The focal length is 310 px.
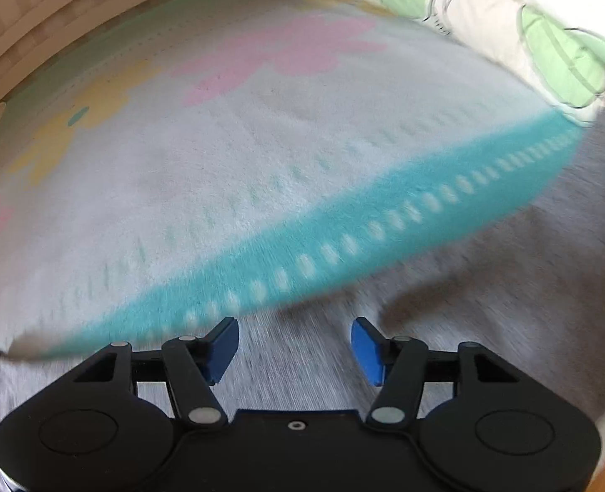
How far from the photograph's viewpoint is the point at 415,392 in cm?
6.8

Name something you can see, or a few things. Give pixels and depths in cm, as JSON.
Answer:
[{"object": "grey pants", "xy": [483, 280], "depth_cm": 19.7}]

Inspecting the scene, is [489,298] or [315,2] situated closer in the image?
[489,298]

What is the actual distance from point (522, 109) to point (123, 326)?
1.608 ft

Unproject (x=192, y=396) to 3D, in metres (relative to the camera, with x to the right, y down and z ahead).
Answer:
(-0.027, 0.036, 0.067)

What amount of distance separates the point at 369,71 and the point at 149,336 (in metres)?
0.395

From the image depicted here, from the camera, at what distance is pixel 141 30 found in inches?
30.35

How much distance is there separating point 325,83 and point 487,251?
0.923 feet

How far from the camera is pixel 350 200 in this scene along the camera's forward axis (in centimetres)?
25.9

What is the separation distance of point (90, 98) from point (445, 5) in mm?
725

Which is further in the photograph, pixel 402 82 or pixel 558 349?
pixel 402 82

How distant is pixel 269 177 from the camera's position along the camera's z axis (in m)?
0.283

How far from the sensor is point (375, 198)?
0.256 meters

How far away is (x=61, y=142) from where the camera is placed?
18.57 inches

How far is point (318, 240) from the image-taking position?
0.245 meters

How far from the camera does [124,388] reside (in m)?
0.064

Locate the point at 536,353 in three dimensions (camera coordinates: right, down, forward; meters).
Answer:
(0.161, 0.072, 0.160)
